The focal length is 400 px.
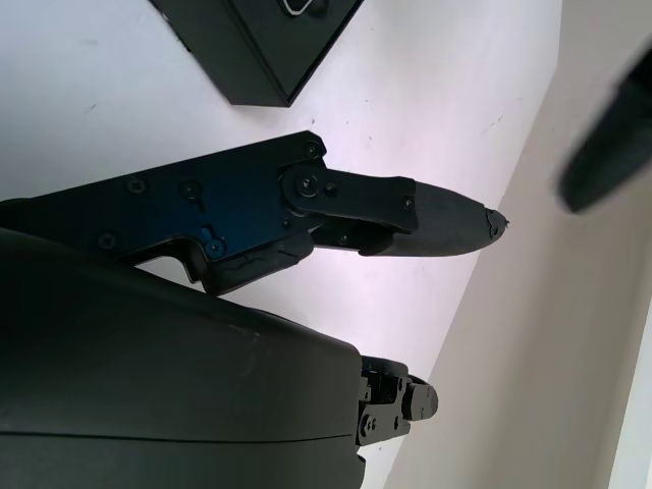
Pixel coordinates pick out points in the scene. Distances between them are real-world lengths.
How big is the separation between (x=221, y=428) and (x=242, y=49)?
13.8 centimetres

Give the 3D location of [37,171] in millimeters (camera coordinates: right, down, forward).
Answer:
(-103, -26, 138)

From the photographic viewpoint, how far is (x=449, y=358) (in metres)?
0.64

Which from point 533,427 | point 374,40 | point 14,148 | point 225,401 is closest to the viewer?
point 225,401

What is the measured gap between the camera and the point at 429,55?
35.3 centimetres

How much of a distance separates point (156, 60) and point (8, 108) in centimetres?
5.6

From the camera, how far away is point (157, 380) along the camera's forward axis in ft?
0.19

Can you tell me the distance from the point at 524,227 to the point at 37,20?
2.311 ft

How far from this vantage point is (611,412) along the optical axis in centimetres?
59.5

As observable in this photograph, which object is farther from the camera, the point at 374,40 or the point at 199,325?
the point at 374,40

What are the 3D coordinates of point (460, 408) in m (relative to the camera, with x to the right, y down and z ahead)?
(0.194, 0.251, 0.614)

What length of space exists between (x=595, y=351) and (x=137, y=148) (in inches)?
27.69

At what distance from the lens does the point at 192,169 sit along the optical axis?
7.4 cm

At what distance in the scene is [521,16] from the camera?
0.54 m

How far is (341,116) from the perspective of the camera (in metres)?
0.27

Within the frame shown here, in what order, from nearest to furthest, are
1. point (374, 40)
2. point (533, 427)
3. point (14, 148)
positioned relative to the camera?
point (14, 148) → point (374, 40) → point (533, 427)

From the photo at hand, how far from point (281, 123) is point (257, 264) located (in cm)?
16.5

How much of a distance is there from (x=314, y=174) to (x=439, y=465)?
24.94 inches

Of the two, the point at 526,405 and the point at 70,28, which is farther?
the point at 526,405

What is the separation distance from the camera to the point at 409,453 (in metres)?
0.60

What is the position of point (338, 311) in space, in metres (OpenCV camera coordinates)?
(0.003, 0.056, 0.338)

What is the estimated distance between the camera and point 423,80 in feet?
1.18

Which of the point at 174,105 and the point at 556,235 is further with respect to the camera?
the point at 556,235
